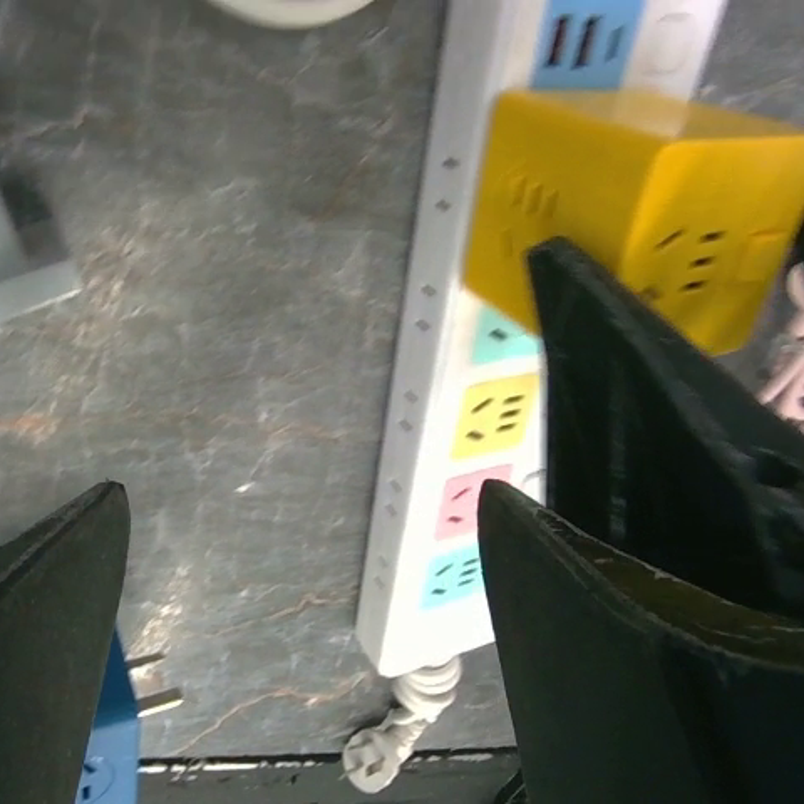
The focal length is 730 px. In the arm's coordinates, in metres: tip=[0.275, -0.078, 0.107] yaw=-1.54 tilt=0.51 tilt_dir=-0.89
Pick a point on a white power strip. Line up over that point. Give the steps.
White power strip: at (546, 42)
Going straight down, the gripper lands at: (172, 304)
Gap right in the picture ≈ 0.102 m
Gap up in the picture ≈ 0.072 m
Picture right, in the arm's axes = (cos(yaw), sin(yaw)) = (cos(-1.54), sin(-1.54)) = (0.031, -1.000)
Picture up, in the arm's axes = (-sin(yaw), cos(yaw)) = (1.000, 0.031)
Move = gap right * picture right + gap up * picture up = 0.102 * (0.031, -1.000) + 0.072 * (1.000, 0.031) = (0.075, -0.100) m
Target = tip + move = (0.275, -0.078) + (0.075, -0.100) = (0.350, -0.178) m
Distance to move = sqrt(0.075^2 + (-0.100)^2) = 0.125 m
Lined up to begin with (within 0.02 m)? 0.125 >= 0.02, so no
